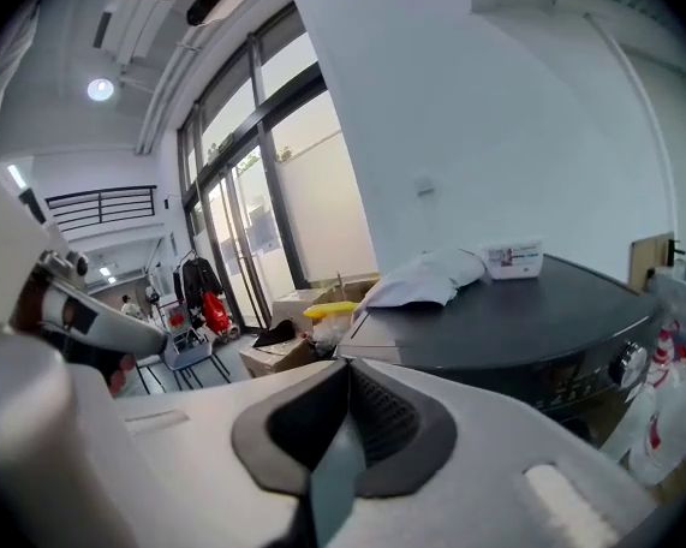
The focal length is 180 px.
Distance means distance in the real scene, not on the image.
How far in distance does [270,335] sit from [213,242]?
2.009m

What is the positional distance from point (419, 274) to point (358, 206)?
1.106 metres

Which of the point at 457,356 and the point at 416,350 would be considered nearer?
the point at 457,356

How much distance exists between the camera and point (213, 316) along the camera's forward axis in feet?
7.058

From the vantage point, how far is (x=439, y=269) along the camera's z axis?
0.373 m

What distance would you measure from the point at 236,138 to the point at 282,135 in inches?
26.19

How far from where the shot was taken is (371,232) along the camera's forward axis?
3.395 ft

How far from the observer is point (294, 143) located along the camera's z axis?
1.465m

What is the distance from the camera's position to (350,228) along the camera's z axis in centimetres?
143.8

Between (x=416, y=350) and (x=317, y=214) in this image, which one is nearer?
(x=416, y=350)

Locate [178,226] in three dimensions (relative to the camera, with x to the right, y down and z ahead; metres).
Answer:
(-3.022, -0.870, 2.643)

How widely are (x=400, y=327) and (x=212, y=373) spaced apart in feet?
7.555

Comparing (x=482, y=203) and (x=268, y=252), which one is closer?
(x=482, y=203)

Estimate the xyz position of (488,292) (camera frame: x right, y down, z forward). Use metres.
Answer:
(0.312, 0.040, 0.330)

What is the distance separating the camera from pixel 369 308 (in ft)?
1.468

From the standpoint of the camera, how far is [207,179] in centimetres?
210.2

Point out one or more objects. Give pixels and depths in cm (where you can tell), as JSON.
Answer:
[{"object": "small white box", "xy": [512, 258], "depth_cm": 32.5}, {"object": "knob", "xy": [622, 361]}, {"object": "white cloth", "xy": [425, 279], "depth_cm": 36.8}]

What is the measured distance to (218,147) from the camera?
1.785 meters
